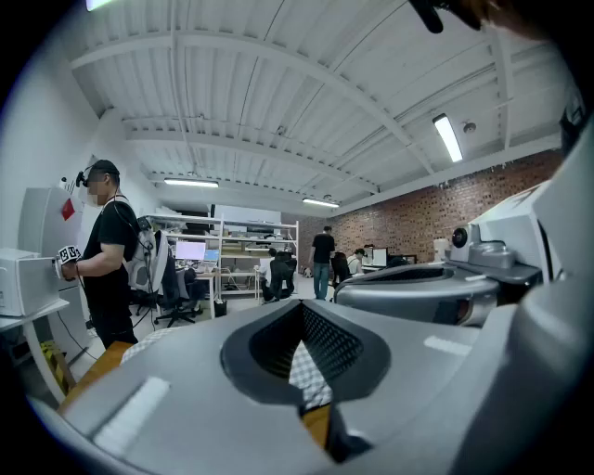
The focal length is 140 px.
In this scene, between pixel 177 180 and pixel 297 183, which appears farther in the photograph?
pixel 297 183

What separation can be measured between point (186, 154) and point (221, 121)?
117.0 centimetres

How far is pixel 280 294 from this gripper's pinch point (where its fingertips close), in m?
2.356

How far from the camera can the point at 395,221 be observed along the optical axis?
297.3 centimetres

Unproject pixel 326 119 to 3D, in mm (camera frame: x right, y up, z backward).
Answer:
(383, 1565, -1588)

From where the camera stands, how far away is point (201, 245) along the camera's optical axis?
7.897 ft

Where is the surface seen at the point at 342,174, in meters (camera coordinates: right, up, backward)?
(0.949, 1.262, -2.834)

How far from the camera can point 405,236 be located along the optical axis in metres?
2.750

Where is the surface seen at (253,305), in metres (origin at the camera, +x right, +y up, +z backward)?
(-0.871, -1.433, -2.476)

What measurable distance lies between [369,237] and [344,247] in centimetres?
93.8

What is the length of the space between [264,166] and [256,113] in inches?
50.14

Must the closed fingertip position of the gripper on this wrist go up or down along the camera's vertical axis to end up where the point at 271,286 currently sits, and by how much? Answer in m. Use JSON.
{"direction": "down", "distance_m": 0.853}

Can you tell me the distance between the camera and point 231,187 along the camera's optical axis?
127.39 inches

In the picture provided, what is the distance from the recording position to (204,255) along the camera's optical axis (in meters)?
2.320

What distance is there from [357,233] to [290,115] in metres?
3.425

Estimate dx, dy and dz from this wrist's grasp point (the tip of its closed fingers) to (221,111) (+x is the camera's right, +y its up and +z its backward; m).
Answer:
(-1.036, 1.672, -1.256)

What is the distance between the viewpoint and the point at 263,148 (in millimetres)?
2111

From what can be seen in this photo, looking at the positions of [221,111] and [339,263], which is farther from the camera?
[339,263]

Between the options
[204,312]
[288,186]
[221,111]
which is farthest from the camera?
[288,186]

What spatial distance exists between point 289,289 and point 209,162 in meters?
2.972

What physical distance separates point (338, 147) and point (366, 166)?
0.855 m

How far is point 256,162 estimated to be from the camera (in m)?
2.604

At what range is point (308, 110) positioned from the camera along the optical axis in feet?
4.807

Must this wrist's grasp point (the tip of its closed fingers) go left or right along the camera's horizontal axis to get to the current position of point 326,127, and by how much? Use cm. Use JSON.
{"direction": "right", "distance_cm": 39.9}

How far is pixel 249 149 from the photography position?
201.4cm

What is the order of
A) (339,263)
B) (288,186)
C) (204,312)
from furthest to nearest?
(288,186), (339,263), (204,312)

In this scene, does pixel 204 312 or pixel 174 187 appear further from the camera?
pixel 174 187
